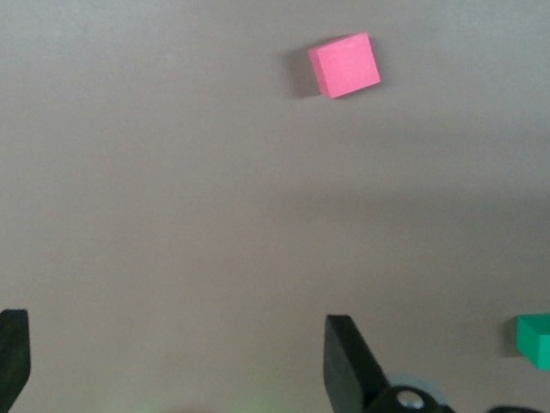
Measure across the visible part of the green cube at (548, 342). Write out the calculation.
Real size ≈ 6.9 cm
Opposite edges: (548, 314), (548, 369)
Size in the image = 369 - 314 = 55 px
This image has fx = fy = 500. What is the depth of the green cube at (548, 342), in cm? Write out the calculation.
Distance = focal length · real size / size in the image = 500 · 6.9 / 55 = 62.7 cm
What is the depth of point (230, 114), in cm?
64.4
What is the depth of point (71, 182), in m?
0.671
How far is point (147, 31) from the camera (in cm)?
62.9
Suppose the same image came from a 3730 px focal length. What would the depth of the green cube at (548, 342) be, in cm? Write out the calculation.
Distance = focal length · real size / size in the image = 3730 · 6.9 / 55 = 467.9 cm
